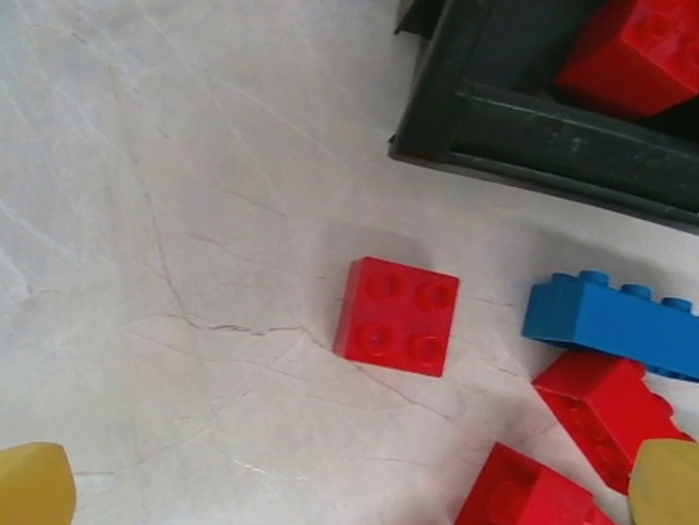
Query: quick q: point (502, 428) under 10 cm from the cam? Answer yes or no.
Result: no
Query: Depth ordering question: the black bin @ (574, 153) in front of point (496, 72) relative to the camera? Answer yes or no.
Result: yes
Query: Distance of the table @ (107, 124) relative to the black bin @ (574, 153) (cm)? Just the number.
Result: 14.5
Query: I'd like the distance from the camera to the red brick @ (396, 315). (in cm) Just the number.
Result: 17.3
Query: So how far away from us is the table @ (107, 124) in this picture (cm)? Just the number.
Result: 17.7
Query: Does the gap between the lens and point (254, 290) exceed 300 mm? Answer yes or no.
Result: no
